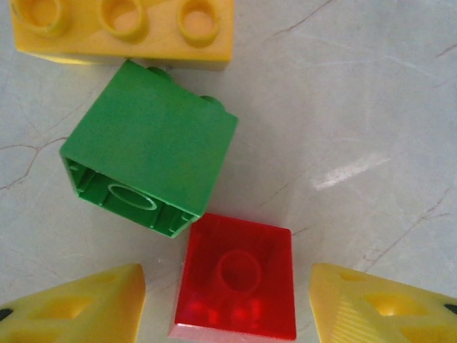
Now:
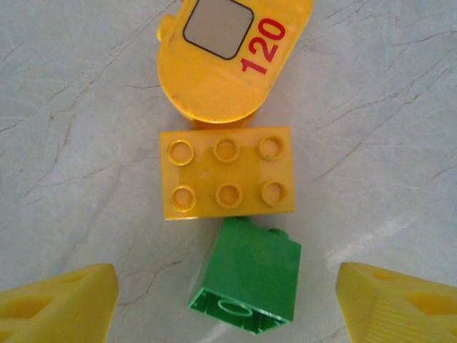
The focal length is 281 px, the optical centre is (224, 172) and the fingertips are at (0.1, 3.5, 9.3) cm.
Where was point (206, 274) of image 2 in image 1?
[74, 133]
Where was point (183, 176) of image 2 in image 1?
out of view
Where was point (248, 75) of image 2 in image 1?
out of view
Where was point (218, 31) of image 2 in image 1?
out of view
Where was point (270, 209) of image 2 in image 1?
[194, 51]
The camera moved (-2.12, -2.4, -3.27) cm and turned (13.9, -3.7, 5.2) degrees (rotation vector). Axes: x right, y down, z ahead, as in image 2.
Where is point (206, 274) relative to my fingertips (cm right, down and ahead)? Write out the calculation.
Same point in image 1: (74, 133)
Lens distortion: small
Without the rotation = (74, 133) rotated by (-13.9, 3.7, -5.2) degrees = (97, 214)
Parallax in x = 97 - 206 = -109 px
Pixels from centre = 97 - 224 = -127 px
Depth = (focal length * move right - pixels from centre * move ahead) / parallax = (281 * (-2.12) - (-127) * (-3.27)) / (-109) = (-595.72 - 415.29) / (-109) = -1011.01 / (-109) = 9.3 cm
Right of the camera = (x - centre x) * depth / focal length = (206 - 224) * 9.3 / 281 = -0.6 cm
Down from the camera = (y - centre y) * depth / focal length = (274 - 172) * 9.3 / 281 = 3.4 cm
Offset = (right, down, depth) - fingertips = (-0.6, 3.4, 9.3) - (0.1, 3.5, 9.3) = (-0.7, -0.1, 0.0) cm
Between the fingers? yes
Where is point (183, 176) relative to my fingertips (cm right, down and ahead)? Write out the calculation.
Same point in image 1: out of view, so can't triangulate
Depth ≈ 9.9 cm
Right of the camera = (x - centre x) * depth / focal length = (183 - 224) * 9.9 / 281 = -1.4 cm
Down from the camera = (y - centre y) * depth / focal length = (176 - 172) * 9.9 / 281 = 0.1 cm
Offset = (right, down, depth) - fingertips = (-1.4, 0.1, 9.9) - (0.1, 3.5, 9.3) = (-1.5, -3.4, 0.6) cm
Between the fingers? no
